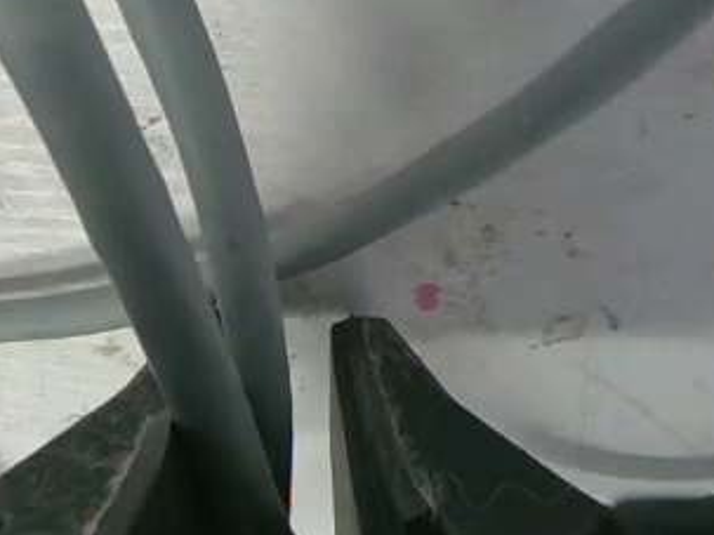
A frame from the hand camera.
Does pixel [580, 229] appear closer to the camera than pixel [446, 512] in this picture?
Nope.
i need the depth for pixel [36, 399]
I need it in millimetres.
~177mm.
Which is farther away in this picture, pixel [389, 274] or pixel [557, 64]?
Pixel [389, 274].
the camera and pixel [670, 441] more than 300mm apart?
Nope.
Say the depth of pixel [107, 463]. I need it in millimetres.
~87mm.
